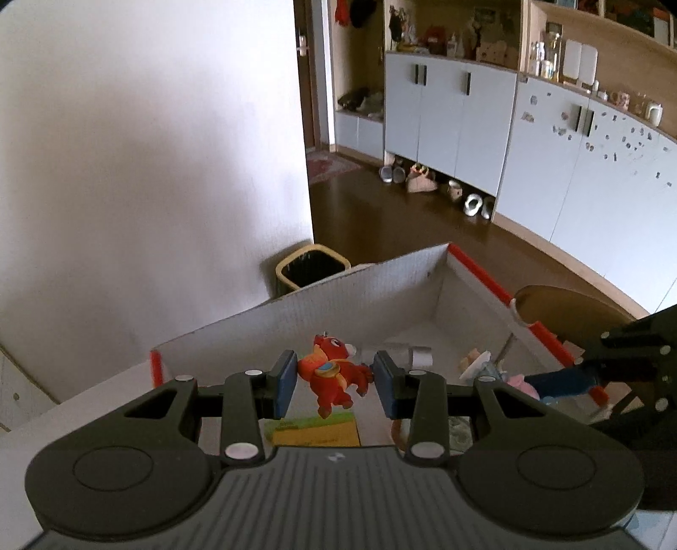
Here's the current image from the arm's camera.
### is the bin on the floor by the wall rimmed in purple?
no, the bin's rim is yellow.

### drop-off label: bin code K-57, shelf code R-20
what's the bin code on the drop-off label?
the bin code is K-57.

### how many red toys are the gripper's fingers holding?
just one

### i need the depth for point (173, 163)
769 millimeters

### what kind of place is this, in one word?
home

